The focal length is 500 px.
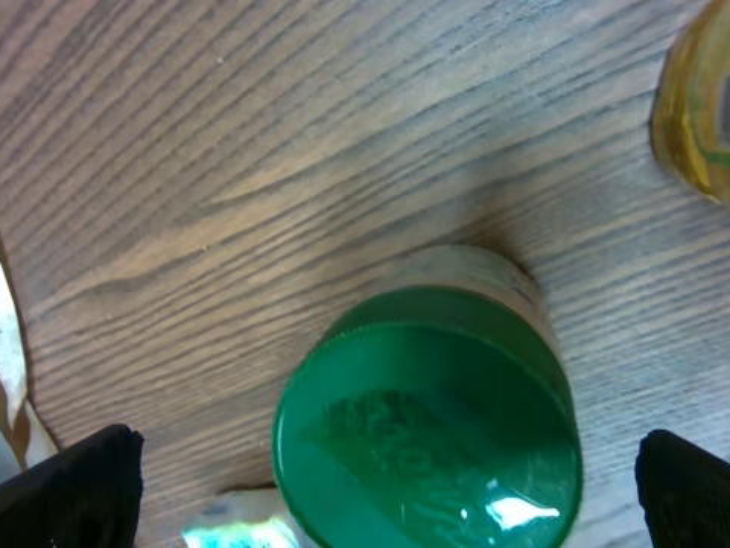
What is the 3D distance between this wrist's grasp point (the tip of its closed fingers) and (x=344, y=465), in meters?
0.016

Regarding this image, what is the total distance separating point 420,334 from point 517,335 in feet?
0.069

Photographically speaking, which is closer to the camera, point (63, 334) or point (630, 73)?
point (630, 73)

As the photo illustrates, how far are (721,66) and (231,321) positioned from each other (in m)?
0.181

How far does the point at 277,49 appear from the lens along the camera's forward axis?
0.572ft

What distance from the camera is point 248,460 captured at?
219 mm

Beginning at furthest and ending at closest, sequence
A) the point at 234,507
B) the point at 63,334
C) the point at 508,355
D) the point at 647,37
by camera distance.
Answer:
the point at 63,334
the point at 234,507
the point at 647,37
the point at 508,355

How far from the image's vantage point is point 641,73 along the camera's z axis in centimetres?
14.6

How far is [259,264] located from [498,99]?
10.7 cm

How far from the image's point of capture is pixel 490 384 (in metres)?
0.092

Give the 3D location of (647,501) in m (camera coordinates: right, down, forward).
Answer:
(0.053, 0.043, 0.088)

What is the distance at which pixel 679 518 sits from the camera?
3.09 inches

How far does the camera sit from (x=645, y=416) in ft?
0.554

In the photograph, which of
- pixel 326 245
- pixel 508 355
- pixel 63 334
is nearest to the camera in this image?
pixel 508 355

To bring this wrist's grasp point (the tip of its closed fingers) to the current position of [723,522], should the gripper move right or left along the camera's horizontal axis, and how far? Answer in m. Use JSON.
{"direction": "right", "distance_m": 0.045}

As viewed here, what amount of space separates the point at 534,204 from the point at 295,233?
0.287ft

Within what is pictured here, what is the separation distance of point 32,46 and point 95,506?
0.626 ft

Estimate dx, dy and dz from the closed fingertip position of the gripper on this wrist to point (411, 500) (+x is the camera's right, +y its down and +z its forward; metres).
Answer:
(0.003, 0.012, 0.007)

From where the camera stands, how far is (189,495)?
0.764ft

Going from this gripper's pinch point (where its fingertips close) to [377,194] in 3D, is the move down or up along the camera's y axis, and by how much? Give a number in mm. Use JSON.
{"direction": "up", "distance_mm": 63}

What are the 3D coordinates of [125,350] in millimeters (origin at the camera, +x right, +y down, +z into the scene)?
(-104, 33, 222)

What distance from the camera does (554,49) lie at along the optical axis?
0.495 feet

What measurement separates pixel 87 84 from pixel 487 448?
198 mm

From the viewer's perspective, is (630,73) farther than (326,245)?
No

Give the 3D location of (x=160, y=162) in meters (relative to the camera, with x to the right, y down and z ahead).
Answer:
(-0.079, -0.043, 0.197)

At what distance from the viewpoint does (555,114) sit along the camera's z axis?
0.155 metres

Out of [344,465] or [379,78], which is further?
[379,78]
